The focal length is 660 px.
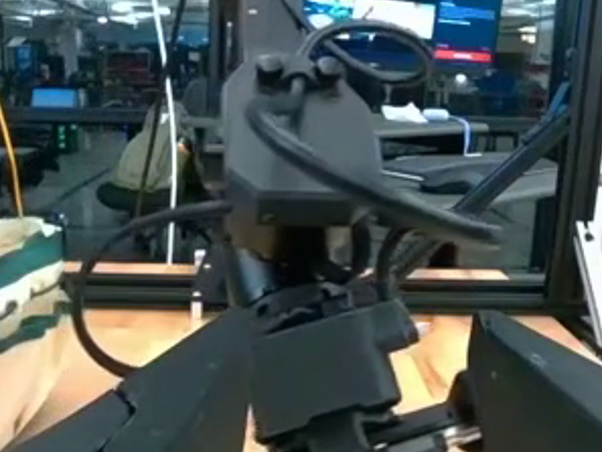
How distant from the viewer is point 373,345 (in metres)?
0.235

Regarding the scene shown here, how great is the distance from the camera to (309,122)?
0.256 m

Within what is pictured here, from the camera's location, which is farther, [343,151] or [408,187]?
[408,187]

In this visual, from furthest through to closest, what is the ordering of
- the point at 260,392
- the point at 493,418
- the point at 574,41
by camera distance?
1. the point at 574,41
2. the point at 260,392
3. the point at 493,418

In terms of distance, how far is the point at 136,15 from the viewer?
353.5 cm

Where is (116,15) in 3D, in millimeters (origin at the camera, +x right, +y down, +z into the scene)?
(-997, -1139, 3526)

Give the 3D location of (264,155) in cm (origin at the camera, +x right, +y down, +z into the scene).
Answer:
(-1.4, -2.7, 24.7)

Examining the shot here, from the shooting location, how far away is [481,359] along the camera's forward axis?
0.323 feet

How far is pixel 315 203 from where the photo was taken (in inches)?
9.62

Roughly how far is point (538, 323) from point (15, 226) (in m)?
0.545

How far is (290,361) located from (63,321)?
0.298 meters

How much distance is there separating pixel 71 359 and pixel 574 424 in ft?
1.916

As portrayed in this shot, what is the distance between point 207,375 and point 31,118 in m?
3.708

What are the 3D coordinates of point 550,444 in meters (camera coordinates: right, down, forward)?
(0.029, 0.026, 0.078)

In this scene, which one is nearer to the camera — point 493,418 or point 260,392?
point 493,418

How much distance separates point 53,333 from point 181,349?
1.352ft

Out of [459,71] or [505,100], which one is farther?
[505,100]

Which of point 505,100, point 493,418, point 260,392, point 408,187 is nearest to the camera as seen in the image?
point 493,418

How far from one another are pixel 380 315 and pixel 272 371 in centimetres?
4.4

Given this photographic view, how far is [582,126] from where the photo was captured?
70.3cm

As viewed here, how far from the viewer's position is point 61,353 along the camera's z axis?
49.1cm

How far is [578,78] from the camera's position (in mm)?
696

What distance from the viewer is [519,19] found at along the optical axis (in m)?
3.410
